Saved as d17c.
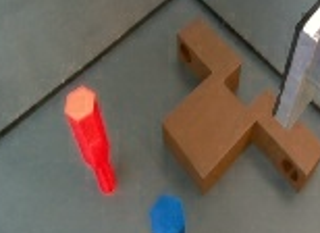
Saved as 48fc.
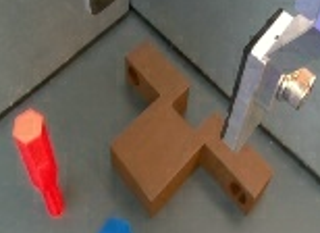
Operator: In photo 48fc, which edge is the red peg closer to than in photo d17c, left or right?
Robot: left
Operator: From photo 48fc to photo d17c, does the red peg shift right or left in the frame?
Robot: right
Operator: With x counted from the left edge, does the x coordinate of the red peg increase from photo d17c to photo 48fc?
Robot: no
